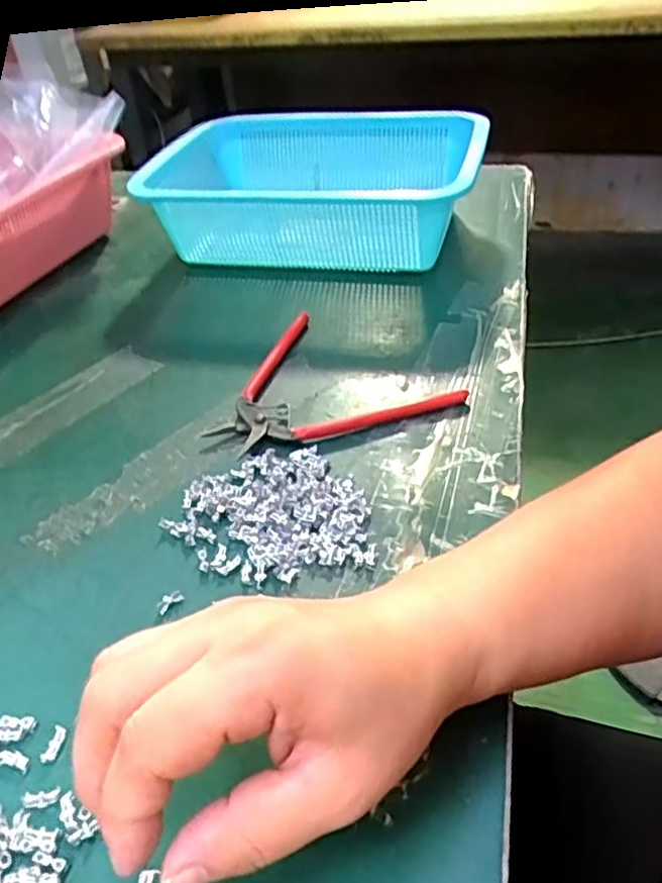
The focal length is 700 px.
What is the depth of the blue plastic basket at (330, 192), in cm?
59.2
